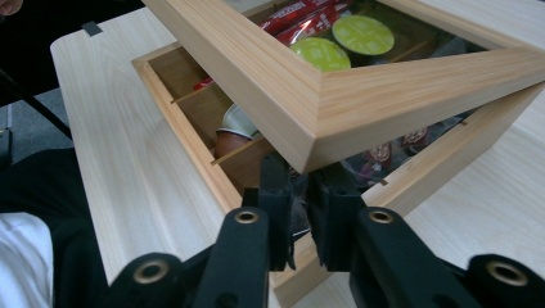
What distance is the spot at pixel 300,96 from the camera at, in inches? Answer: Around 3.3 inches.
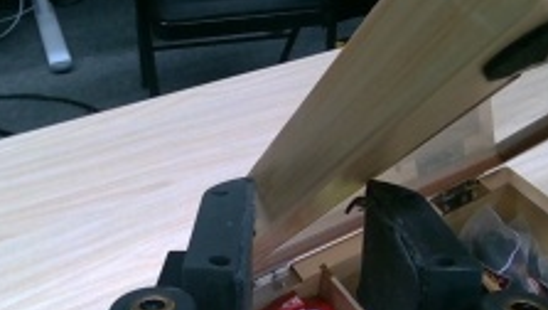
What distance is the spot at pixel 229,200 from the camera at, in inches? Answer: Around 3.8 inches.
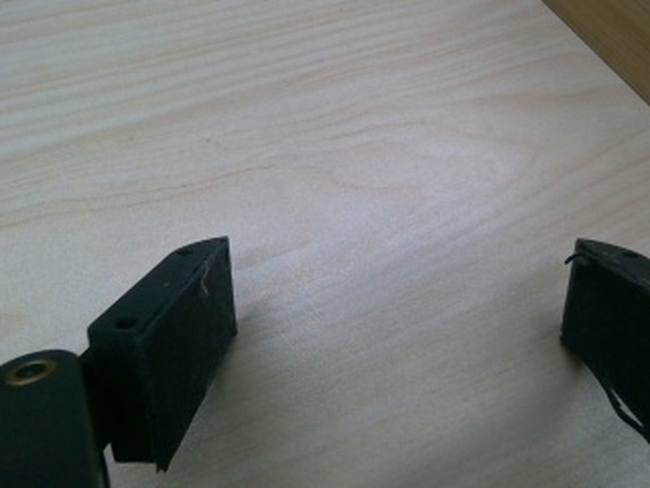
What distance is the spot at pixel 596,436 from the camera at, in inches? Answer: Around 3.4 inches.
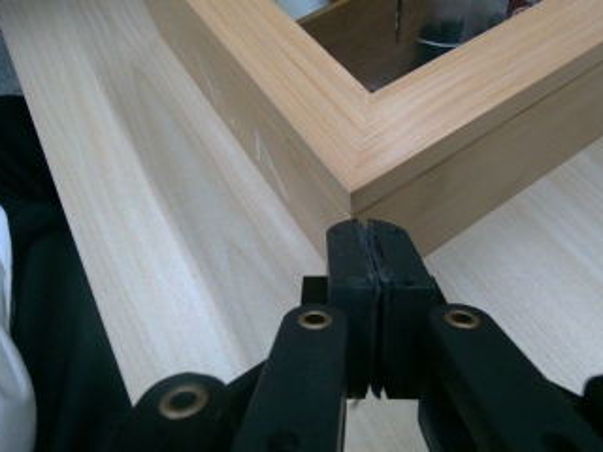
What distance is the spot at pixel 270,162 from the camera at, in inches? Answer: Around 6.9 inches.
